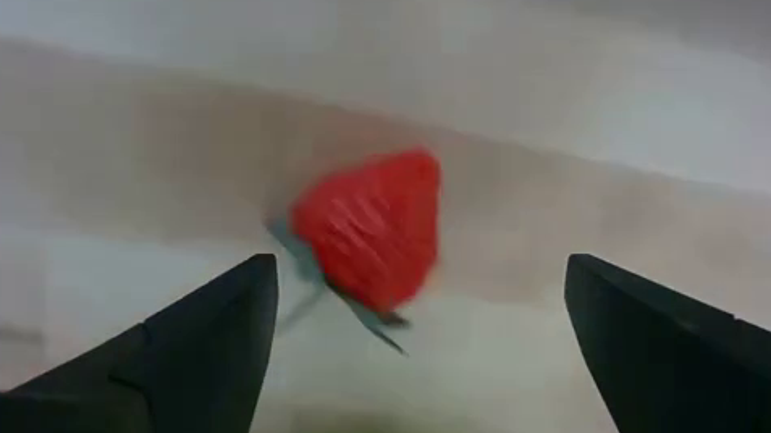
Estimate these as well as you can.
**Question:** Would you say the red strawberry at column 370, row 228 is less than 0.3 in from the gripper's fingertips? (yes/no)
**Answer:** No.

